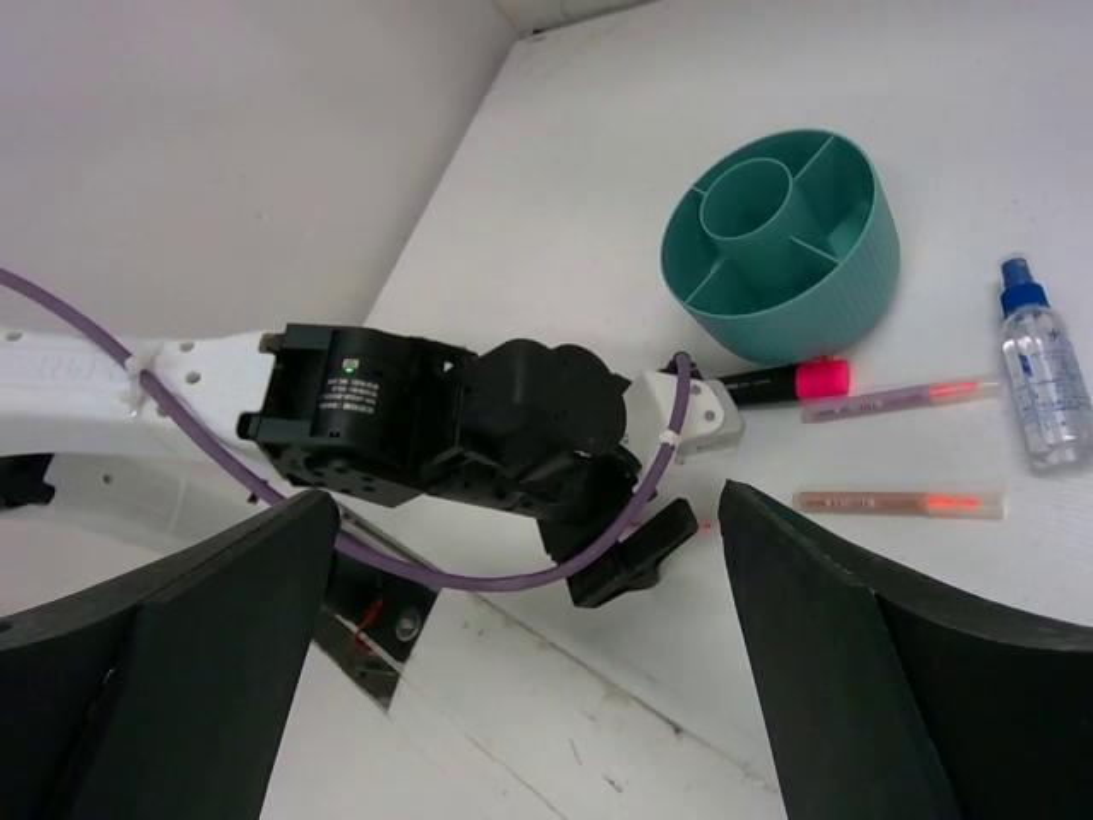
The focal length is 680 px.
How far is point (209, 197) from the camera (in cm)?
79.2
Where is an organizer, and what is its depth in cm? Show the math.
Position in the image: (779, 255)
Edge pixels: (673, 291), (889, 212)
Apparent size = √((889 − 673)² + (291 − 212)²) = 230 px
Real size ≈ 14.4 cm
Depth = focal length × real size ÷ apparent size = 680 × 14.4 ÷ 230 = 42.6 cm
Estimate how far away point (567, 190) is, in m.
0.76
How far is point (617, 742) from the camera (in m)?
0.46
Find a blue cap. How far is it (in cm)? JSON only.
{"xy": [1022, 291], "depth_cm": 39.4}
